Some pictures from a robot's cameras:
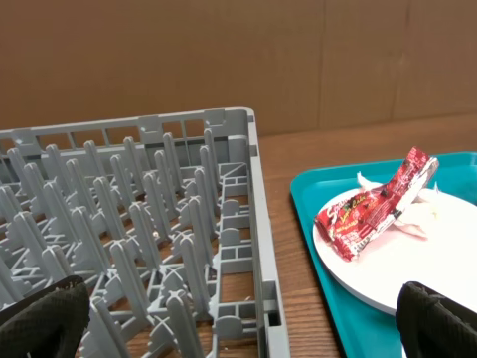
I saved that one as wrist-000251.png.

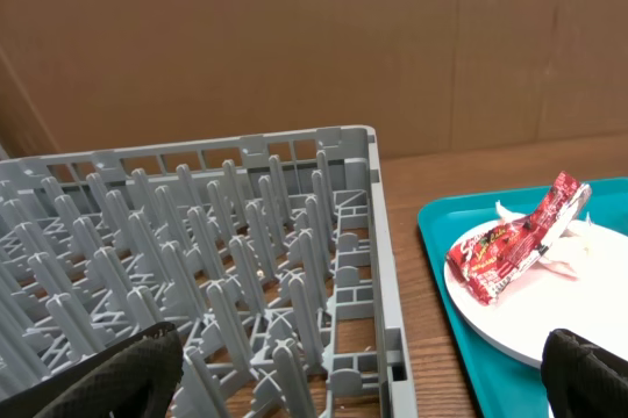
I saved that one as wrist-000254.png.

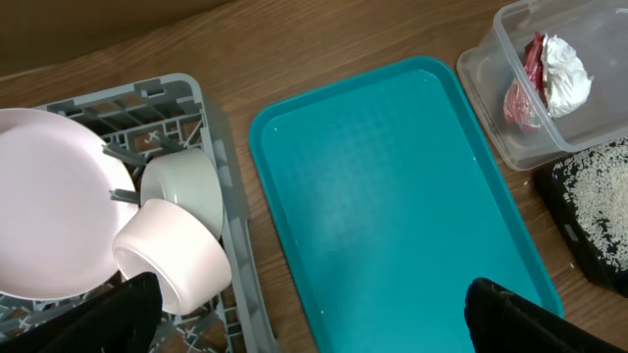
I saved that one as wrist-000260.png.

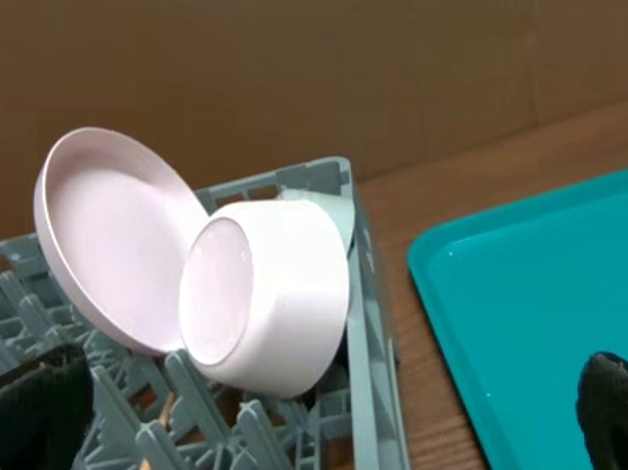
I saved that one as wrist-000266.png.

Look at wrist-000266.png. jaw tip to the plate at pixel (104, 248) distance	31.6 cm
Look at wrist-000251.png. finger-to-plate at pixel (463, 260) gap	29.5 cm
